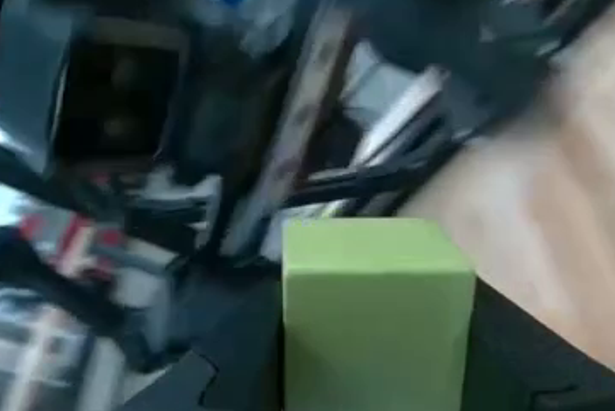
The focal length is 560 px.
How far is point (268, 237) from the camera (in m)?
0.229
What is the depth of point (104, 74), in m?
0.166
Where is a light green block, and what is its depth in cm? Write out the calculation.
Location: (380, 280)
Edges: (285, 323), (469, 323)
Span in the image = 469 − 285 = 184 px
Physical span ≈ 2.8 cm
Depth = focal length × physical span / span in the image = 560 × 2.8 / 184 = 8.5 cm
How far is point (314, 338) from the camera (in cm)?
8.7
